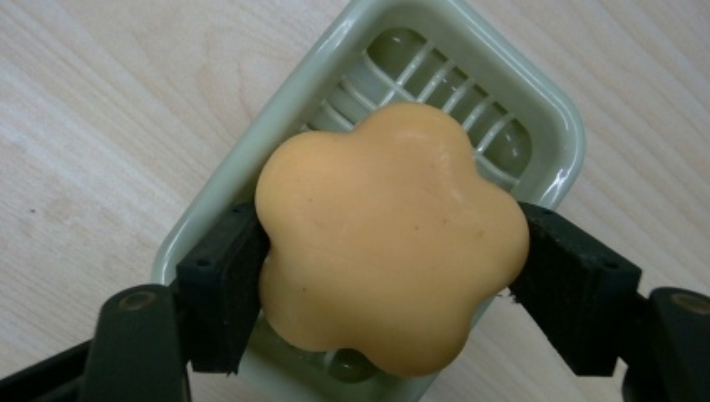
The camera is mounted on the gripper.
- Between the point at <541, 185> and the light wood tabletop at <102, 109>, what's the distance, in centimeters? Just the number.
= 14.4
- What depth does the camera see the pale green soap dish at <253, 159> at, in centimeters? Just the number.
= 9.7
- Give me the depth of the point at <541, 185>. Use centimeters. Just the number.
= 11.4
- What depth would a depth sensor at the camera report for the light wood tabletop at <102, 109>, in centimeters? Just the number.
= 11.9
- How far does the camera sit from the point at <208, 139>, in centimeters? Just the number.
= 12.5
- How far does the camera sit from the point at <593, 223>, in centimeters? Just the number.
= 14.9
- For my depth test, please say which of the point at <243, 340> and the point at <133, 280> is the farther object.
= point at <133, 280>
